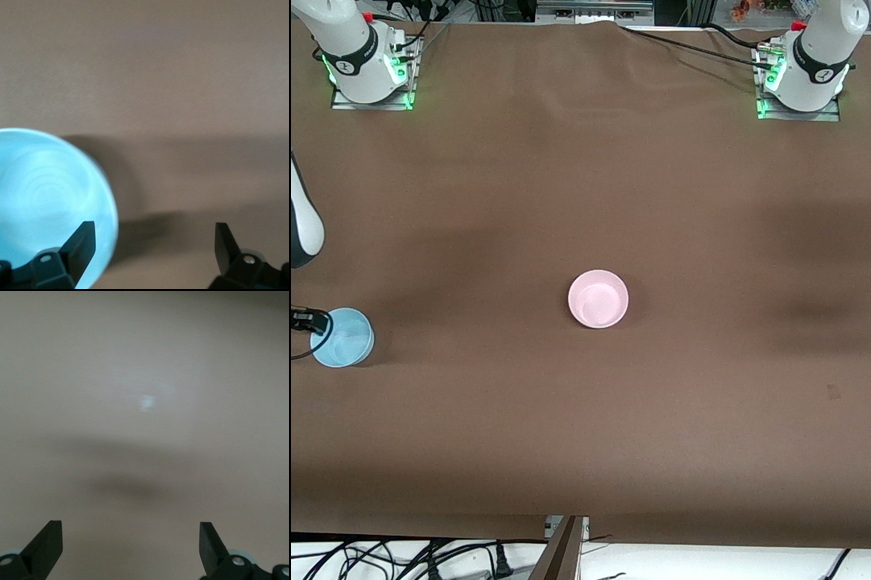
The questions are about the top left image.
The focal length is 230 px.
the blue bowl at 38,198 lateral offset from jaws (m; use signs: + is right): -0.097
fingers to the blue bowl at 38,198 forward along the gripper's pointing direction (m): 0.026
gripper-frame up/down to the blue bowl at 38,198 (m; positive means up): +0.014
